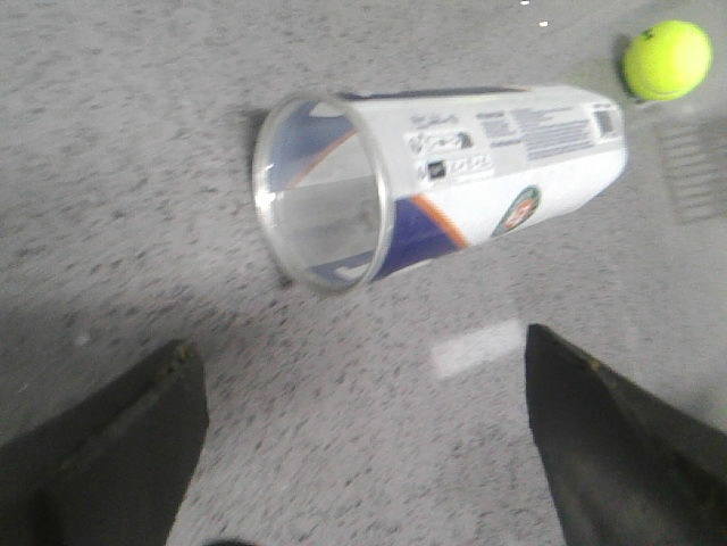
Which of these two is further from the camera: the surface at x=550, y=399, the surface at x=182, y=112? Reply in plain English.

As for the surface at x=550, y=399 and the surface at x=182, y=112, the farther away is the surface at x=182, y=112.

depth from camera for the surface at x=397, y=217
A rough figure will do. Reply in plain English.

As far as I can tell, the surface at x=397, y=217 is 18 cm from the camera.

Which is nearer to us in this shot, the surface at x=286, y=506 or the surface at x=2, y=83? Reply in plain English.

Between the surface at x=286, y=506 and the surface at x=2, y=83, the lens is nearest to the surface at x=2, y=83.

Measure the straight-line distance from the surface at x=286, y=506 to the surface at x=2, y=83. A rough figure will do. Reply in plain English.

The estimated distance from the surface at x=2, y=83 to the surface at x=286, y=506 is 18 cm.

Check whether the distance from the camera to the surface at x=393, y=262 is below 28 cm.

yep

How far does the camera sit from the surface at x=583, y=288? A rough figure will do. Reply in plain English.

The camera sees the surface at x=583, y=288 at a depth of 37 cm.

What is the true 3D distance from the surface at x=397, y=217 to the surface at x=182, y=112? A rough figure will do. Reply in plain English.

Measured in 3D, the distance from the surface at x=397, y=217 to the surface at x=182, y=112 is 10 cm.

